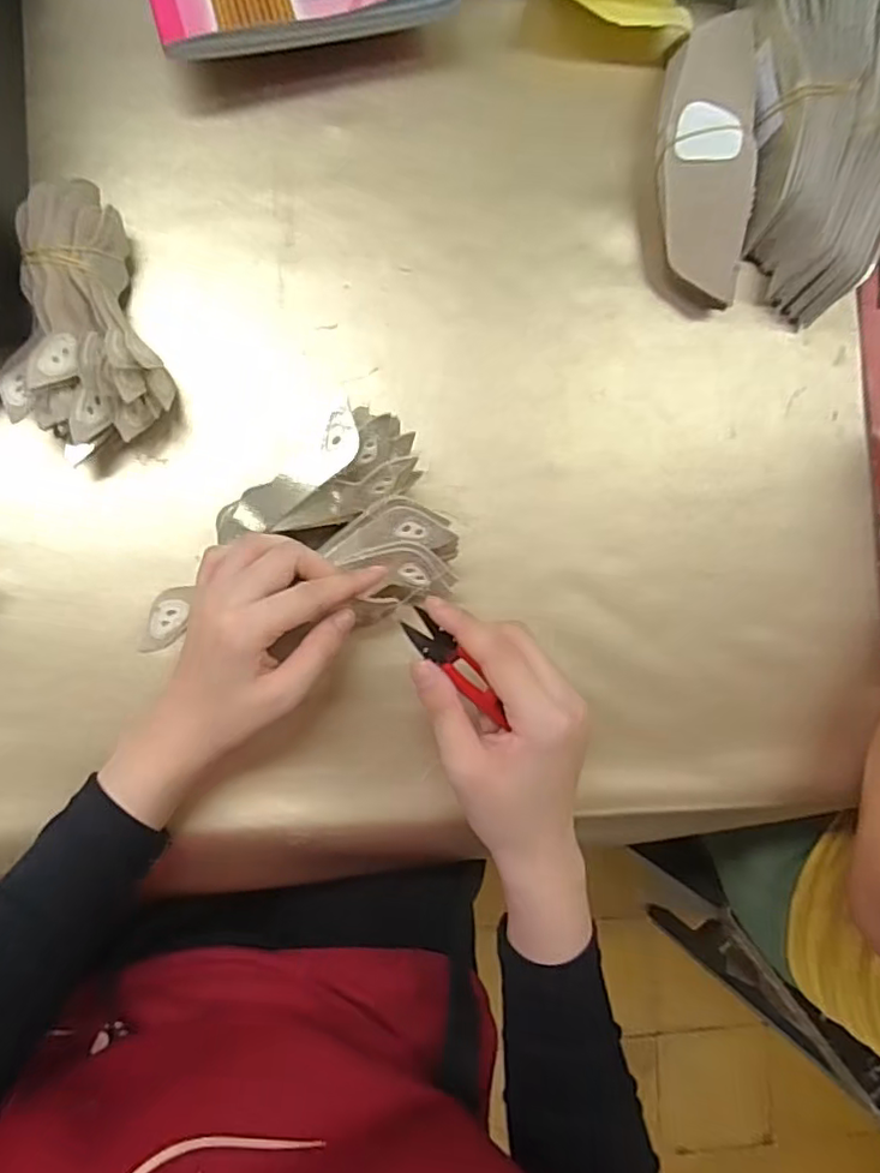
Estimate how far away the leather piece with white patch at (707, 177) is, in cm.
43.1
